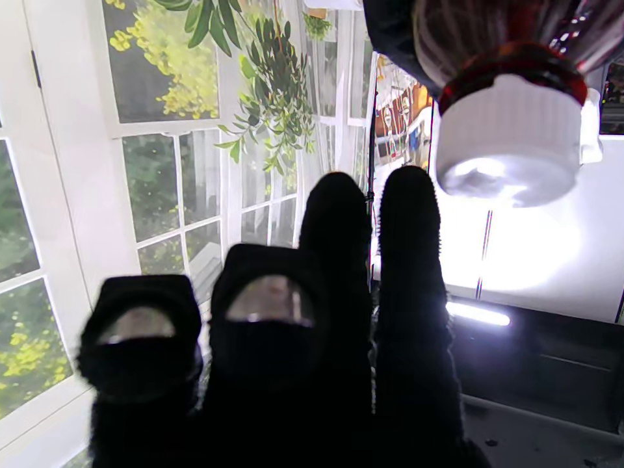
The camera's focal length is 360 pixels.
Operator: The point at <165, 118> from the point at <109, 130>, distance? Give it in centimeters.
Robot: 9.4 cm
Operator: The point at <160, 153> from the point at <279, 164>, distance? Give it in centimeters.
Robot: 35.1 cm
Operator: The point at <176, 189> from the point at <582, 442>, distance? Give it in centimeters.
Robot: 330.3 cm
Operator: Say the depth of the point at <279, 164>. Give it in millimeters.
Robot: 853 mm
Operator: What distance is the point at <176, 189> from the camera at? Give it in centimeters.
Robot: 58.9 cm
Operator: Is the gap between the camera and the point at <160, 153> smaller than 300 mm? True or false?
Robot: false
